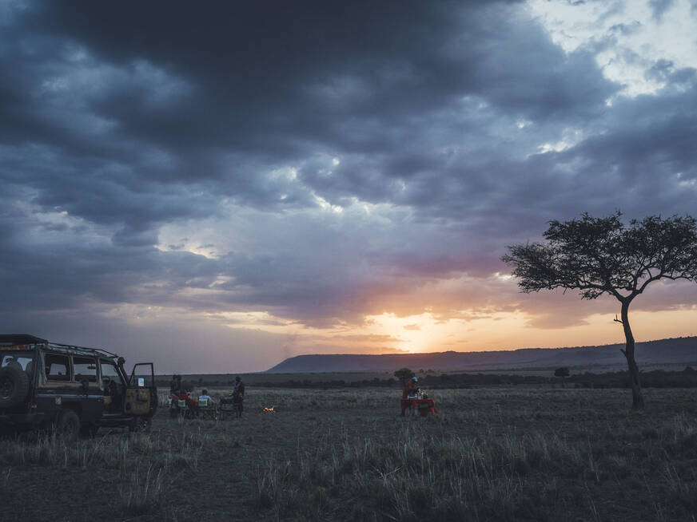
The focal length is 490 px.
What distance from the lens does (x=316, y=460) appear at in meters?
10.9

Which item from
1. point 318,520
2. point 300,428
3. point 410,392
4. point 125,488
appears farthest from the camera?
point 410,392

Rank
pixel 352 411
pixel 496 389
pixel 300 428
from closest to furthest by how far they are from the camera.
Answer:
pixel 300 428
pixel 352 411
pixel 496 389

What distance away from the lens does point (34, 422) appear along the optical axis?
12.8 m

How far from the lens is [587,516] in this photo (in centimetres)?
686

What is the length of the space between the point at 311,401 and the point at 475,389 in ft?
88.8

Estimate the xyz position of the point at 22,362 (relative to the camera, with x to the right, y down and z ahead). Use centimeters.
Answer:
(-927, 291, 1360)

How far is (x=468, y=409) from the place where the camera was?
2715 centimetres

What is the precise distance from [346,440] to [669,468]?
8203 mm

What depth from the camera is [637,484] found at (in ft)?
27.4

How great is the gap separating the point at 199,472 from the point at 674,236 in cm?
2599

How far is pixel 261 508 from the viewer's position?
7.51 m

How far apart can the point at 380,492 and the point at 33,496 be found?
583 cm

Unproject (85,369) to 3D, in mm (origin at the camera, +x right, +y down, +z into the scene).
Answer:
(-8601, 3572, 15657)

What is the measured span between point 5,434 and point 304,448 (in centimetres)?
877

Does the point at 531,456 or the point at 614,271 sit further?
the point at 614,271

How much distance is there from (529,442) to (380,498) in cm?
654

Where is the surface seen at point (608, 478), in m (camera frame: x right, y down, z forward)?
(4.68, 3.93, 8.85)

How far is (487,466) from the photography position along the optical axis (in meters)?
9.68

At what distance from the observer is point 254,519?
705 centimetres

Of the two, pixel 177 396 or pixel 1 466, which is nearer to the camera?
pixel 1 466

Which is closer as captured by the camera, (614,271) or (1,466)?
(1,466)

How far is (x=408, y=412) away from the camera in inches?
1062
